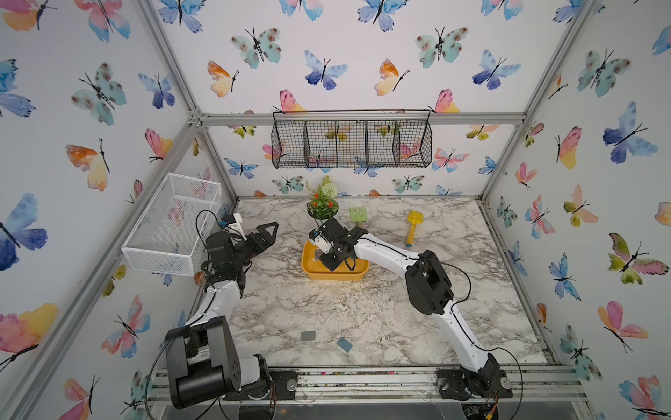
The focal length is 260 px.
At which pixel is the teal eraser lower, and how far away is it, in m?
(342, 342), 0.830 m
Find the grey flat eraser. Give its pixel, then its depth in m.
(306, 335), 0.852 m
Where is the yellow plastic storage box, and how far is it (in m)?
(315, 269), 0.996 m
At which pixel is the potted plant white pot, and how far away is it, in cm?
(323, 203), 98.3 cm
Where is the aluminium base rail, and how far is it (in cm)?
(536, 384), 76.4 cm
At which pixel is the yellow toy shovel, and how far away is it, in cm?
(415, 218), 112.5 cm
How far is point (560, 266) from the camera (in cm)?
83.1
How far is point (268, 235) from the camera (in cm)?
76.4
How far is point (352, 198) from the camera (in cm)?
123.7
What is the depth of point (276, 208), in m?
1.196
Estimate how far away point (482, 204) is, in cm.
126.5
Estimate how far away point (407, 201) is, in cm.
123.3
